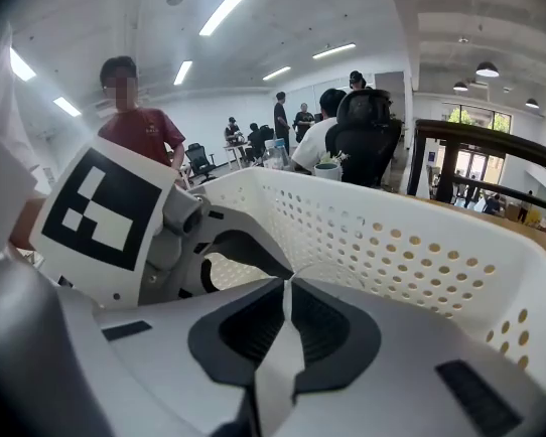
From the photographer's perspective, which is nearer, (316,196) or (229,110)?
(316,196)

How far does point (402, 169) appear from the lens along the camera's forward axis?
7.432ft

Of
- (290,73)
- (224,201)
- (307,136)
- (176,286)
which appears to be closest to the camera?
(176,286)

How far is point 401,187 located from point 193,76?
634.8cm

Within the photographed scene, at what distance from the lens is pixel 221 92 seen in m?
4.25

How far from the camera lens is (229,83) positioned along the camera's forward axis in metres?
4.17

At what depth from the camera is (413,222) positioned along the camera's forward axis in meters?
0.09

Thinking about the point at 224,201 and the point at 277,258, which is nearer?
the point at 277,258

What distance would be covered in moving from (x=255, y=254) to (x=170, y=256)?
85 mm

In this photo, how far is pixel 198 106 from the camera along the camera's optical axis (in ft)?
13.38

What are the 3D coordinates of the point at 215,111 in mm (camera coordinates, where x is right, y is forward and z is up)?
(-2100, 4445, 3680)

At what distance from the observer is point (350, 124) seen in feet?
1.79

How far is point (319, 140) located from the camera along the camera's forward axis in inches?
32.48

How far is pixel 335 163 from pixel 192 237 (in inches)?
21.52

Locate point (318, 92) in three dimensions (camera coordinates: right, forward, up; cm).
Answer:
(148.9, 400.7, 426.9)

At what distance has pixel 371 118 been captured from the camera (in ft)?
1.67

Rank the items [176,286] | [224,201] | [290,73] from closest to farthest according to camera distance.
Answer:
[176,286], [224,201], [290,73]

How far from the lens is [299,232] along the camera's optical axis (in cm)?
22.8

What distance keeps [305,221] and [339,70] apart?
18.736ft

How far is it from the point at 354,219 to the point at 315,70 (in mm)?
6049

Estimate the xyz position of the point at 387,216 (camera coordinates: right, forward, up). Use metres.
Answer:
(0.095, 0.108, 0.000)

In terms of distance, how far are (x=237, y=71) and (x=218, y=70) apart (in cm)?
70.9

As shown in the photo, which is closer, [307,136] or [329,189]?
[329,189]
